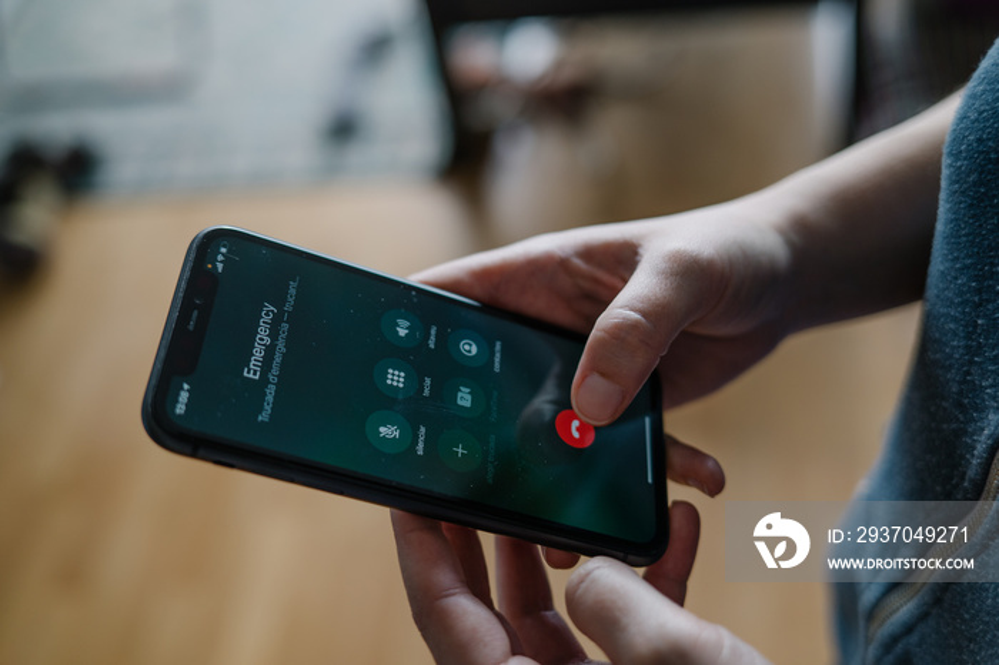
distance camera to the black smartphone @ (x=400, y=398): 318 mm.
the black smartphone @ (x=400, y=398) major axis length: 140 mm.
